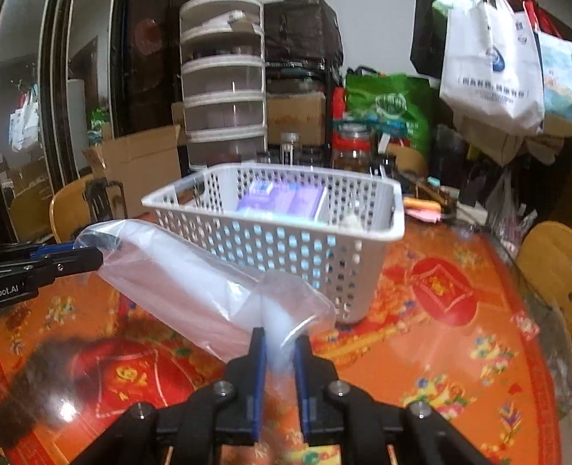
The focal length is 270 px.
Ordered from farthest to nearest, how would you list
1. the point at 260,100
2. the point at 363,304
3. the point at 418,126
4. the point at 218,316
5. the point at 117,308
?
the point at 418,126, the point at 260,100, the point at 117,308, the point at 363,304, the point at 218,316

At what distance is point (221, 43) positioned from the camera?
0.602 meters

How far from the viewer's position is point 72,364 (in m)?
0.206

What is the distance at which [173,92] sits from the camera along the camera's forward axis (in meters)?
1.126

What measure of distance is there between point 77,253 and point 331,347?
0.254m

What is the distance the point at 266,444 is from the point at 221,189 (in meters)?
0.397

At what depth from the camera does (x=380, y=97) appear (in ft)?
3.132

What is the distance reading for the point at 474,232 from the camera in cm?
51.3

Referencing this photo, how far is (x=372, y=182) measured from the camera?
381 millimetres

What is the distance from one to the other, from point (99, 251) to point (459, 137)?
1239 mm

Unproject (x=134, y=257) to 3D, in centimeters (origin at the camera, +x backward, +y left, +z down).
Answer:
(-16.2, 10.5, 1.5)

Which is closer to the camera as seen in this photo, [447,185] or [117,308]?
[117,308]

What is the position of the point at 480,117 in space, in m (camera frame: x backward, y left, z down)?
(-0.512, -0.507, -0.322)

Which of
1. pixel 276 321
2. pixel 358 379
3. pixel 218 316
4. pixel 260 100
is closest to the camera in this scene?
pixel 276 321

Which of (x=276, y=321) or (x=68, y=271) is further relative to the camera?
(x=68, y=271)

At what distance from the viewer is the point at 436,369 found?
0.714 ft

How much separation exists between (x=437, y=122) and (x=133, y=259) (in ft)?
4.061

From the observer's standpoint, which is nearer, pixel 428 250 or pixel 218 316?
pixel 218 316

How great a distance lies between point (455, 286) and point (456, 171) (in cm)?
84.4

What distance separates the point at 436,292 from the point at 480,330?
0.293 ft

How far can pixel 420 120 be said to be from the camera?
92.6 cm

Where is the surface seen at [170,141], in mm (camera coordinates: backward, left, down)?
(-600, 286, -238)

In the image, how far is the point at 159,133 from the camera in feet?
1.853
